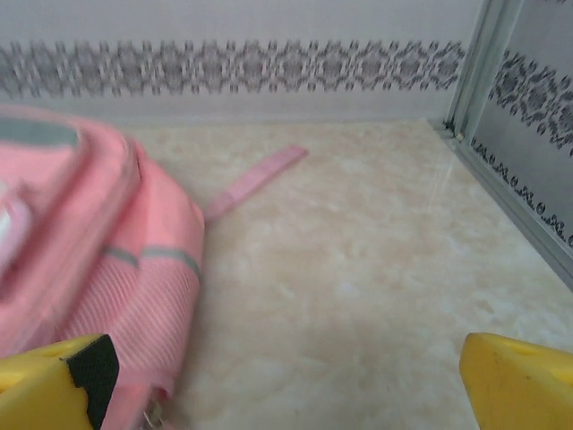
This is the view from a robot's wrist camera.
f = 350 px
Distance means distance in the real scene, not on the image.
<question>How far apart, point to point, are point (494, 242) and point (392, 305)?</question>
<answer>0.139 meters</answer>
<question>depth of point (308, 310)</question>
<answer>0.279 meters</answer>
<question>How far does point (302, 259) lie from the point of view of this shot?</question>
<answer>0.321 meters</answer>
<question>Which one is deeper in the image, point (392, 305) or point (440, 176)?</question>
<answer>point (440, 176)</answer>
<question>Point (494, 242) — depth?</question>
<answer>0.340 meters</answer>
